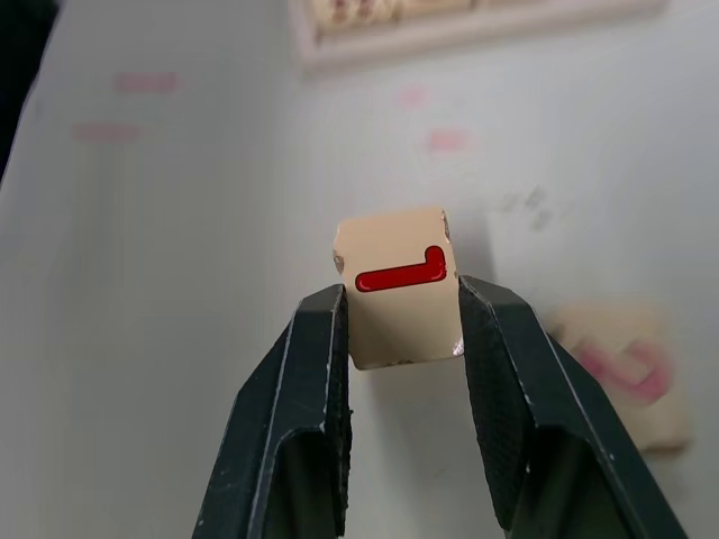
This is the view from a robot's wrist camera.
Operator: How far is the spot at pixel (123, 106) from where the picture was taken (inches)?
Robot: 6 in.
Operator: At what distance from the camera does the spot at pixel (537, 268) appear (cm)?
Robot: 12 cm.
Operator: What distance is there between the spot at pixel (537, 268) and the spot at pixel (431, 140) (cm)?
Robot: 5 cm.
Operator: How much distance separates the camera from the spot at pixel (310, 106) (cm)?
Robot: 14 cm.
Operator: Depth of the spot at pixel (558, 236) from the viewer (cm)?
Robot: 13 cm.
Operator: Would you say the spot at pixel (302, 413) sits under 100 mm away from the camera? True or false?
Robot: True.
